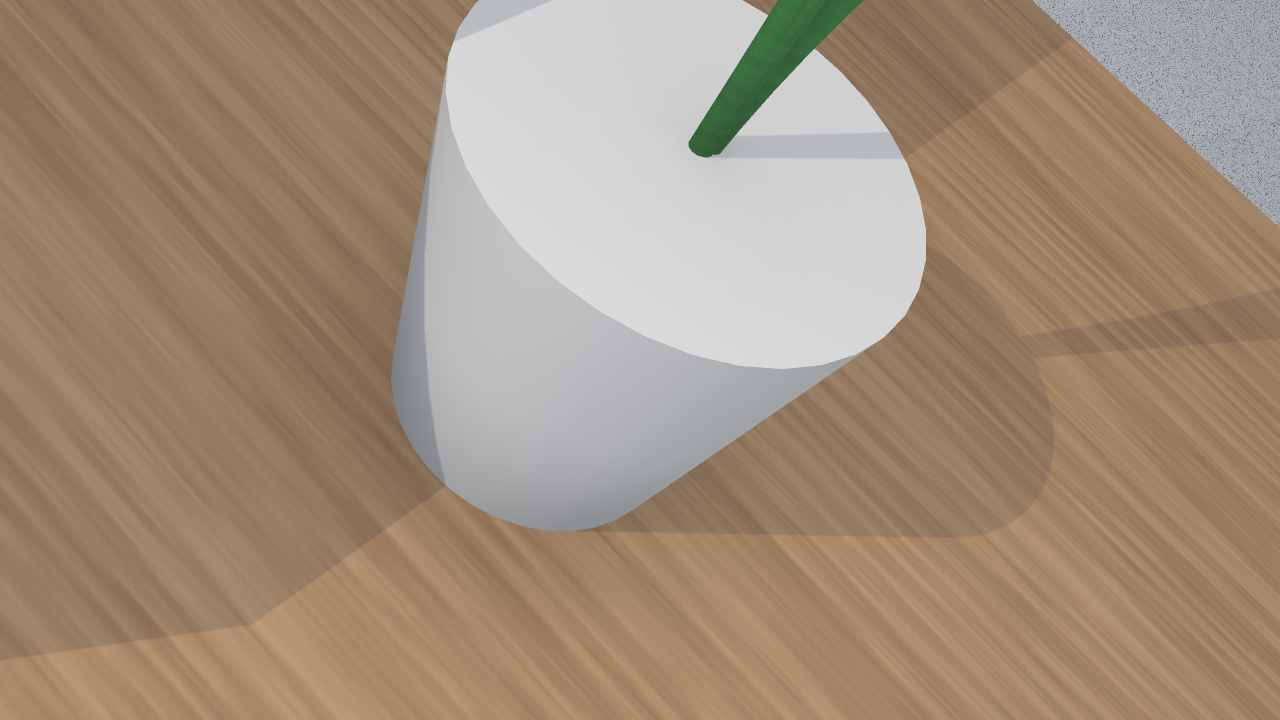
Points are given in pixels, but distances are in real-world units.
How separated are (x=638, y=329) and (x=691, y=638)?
0.089 meters

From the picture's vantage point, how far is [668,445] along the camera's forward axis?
0.236 metres

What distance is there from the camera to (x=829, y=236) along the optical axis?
23.3 cm

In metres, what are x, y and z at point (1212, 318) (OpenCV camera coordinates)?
(0.162, -0.012, 0.403)

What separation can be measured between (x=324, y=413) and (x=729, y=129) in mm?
96

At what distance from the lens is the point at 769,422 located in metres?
0.311

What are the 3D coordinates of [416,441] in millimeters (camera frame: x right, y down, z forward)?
(-42, 15, 267)

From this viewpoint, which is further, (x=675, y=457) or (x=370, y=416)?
(x=370, y=416)

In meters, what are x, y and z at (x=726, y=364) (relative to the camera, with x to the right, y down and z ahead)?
(0.013, 0.001, 0.208)

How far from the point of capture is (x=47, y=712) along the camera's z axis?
21.7 cm

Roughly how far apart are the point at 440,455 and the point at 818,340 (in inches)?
3.17

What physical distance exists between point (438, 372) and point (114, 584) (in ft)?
0.206

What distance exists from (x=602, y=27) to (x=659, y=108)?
0.018 meters

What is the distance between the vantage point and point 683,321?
8.21 inches

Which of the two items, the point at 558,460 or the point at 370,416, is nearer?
the point at 558,460

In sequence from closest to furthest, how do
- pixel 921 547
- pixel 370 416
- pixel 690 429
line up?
pixel 690 429, pixel 370 416, pixel 921 547

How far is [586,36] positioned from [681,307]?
0.055 m

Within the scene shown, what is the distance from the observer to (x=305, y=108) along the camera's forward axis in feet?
1.008

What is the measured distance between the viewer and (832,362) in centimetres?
21.7

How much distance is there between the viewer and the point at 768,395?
0.223 m

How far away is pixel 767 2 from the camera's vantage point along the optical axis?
40.0 centimetres

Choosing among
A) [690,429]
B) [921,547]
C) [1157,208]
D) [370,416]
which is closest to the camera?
[690,429]
